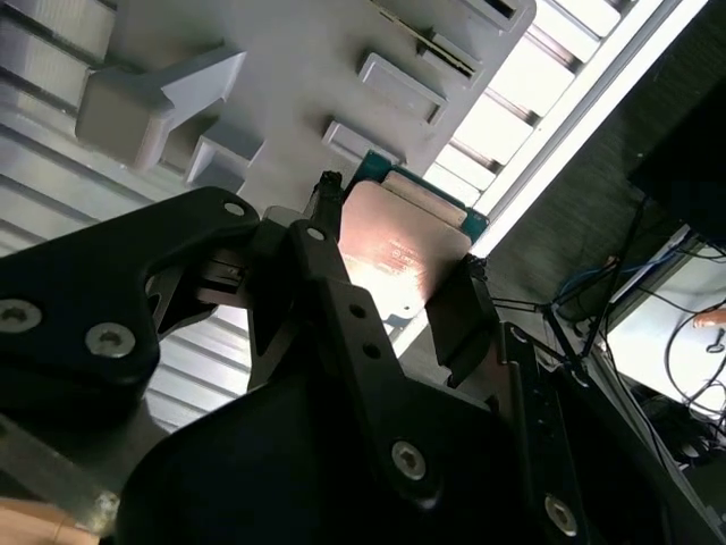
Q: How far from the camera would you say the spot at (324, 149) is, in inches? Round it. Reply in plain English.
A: The distance between the lens and the spot at (324, 149) is 12in.
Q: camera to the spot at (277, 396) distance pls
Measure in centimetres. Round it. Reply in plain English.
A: The camera is separated from the spot at (277, 396) by 7cm.
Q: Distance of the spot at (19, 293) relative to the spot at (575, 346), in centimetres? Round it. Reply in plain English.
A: The segment joining the spot at (575, 346) and the spot at (19, 293) has a length of 123cm.
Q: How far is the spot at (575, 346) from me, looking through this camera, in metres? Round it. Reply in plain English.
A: The distance between the lens and the spot at (575, 346) is 1.12m.
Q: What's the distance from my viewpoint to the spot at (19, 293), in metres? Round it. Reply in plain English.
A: From the viewpoint of this photo, the spot at (19, 293) is 0.06m away.
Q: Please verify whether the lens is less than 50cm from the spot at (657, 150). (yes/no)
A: No
